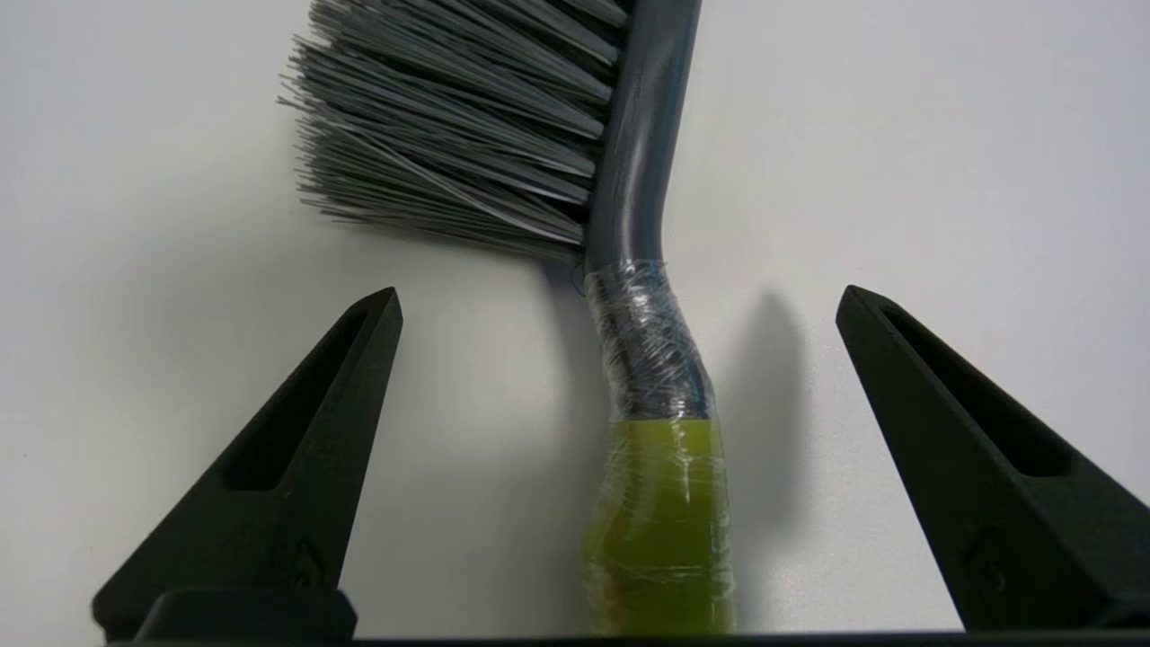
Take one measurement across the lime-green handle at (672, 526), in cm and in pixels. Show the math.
Real size ≈ 2.5 cm
Edges: (587, 531), (728, 524)
Size in the image = √((728 - 587)² + (531 - 524)²) = 141 px
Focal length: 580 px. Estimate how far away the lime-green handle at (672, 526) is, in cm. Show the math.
Distance = focal length × real size / size in the image = 580 × 2.5 / 141 = 10.3 cm
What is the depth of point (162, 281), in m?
0.138
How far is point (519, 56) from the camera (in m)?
0.109
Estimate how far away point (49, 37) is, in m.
0.153
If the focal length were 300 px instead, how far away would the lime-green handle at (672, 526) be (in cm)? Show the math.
Distance = focal length × real size / size in the image = 300 × 2.5 / 141 = 5.3 cm
